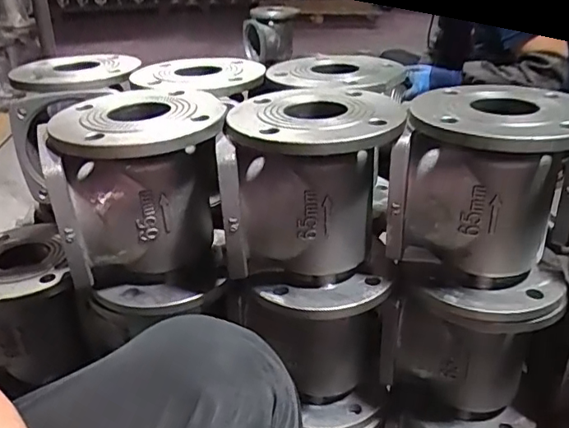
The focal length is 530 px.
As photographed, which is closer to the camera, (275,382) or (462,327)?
(275,382)

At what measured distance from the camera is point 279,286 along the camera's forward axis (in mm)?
608

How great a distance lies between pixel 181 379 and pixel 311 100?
0.420m

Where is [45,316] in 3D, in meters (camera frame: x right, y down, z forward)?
(-0.303, 0.130, 0.677)

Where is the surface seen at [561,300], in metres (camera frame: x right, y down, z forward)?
(0.307, 0.095, 0.591)

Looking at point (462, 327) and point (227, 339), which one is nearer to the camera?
point (227, 339)

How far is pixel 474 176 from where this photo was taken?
0.560m

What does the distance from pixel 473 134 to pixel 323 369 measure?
0.337m

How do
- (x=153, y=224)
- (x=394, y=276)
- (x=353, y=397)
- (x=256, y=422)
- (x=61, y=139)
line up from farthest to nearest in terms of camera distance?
1. (x=353, y=397)
2. (x=394, y=276)
3. (x=153, y=224)
4. (x=61, y=139)
5. (x=256, y=422)

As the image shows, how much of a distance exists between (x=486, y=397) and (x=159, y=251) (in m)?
0.453

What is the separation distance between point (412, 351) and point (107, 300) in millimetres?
377

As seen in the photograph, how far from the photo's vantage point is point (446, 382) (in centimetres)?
67.5

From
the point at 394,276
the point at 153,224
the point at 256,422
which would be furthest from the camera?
the point at 394,276

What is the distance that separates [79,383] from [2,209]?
1858mm

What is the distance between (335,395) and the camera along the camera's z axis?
70.9 centimetres

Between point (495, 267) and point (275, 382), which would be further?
point (495, 267)

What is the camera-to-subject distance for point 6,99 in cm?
244.8

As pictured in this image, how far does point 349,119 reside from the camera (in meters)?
0.571

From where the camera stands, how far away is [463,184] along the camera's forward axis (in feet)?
1.869

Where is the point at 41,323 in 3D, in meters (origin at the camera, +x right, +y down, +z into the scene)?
(-0.311, 0.140, 0.682)

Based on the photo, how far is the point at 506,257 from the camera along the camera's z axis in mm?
572

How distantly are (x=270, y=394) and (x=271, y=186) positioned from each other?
233 mm

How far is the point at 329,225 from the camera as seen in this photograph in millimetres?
561
